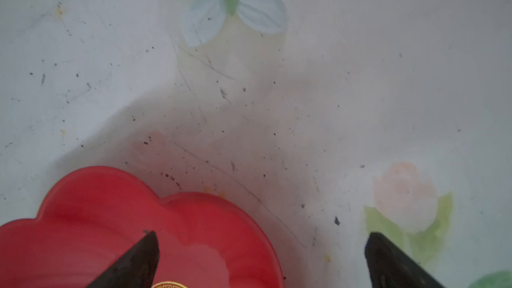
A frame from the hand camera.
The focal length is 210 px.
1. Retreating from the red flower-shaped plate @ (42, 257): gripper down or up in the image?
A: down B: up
B: up
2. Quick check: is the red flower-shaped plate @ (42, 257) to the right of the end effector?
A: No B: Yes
A: No
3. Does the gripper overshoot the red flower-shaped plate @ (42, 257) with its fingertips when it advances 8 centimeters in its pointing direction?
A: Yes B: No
A: Yes
